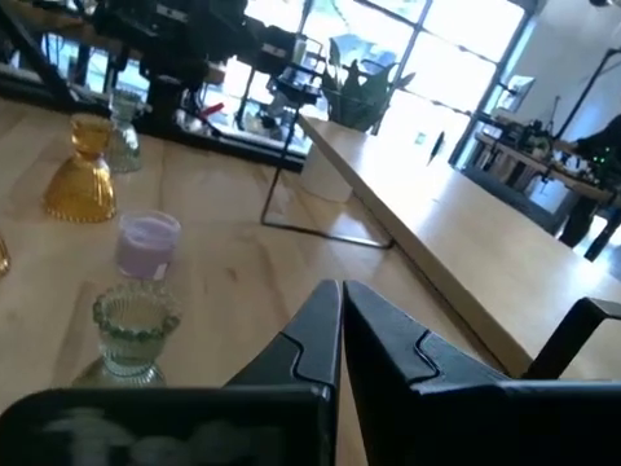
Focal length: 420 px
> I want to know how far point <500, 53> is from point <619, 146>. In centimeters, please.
153.5 centimeters
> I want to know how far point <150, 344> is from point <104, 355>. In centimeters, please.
2.6 centimeters
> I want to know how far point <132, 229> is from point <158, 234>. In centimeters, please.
2.1 centimeters
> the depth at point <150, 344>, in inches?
7.4 inches
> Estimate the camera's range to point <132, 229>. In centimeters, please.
34.5 centimeters
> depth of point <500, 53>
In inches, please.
156.3 inches
